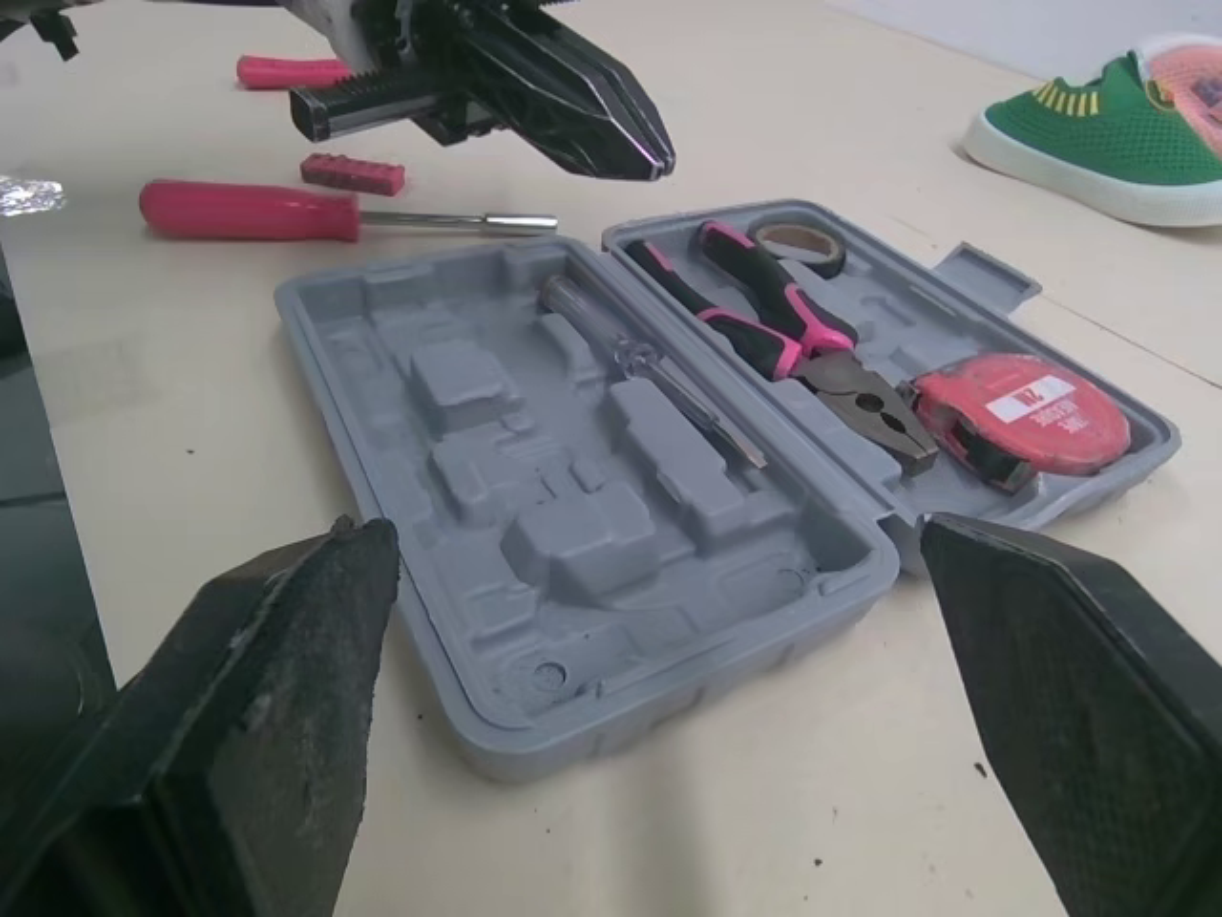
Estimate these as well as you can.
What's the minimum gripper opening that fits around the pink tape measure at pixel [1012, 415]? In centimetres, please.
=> 6.1
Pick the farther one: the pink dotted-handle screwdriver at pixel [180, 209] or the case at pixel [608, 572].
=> pink dotted-handle screwdriver
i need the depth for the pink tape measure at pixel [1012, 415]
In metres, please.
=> 0.238
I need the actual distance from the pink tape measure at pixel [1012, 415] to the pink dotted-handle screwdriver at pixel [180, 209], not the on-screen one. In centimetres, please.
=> 32.7
